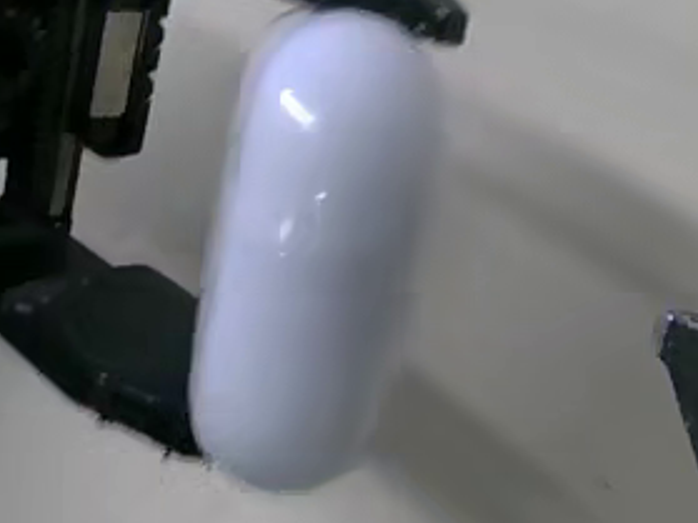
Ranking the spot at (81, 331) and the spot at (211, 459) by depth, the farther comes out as the spot at (81, 331).
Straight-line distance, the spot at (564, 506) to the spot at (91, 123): four inches.
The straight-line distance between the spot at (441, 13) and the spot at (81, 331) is three inches.
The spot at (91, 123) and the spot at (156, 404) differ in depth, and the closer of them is the spot at (156, 404).
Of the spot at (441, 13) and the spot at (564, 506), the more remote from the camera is the spot at (564, 506).
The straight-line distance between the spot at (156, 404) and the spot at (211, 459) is one inch.
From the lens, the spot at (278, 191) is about three inches away.
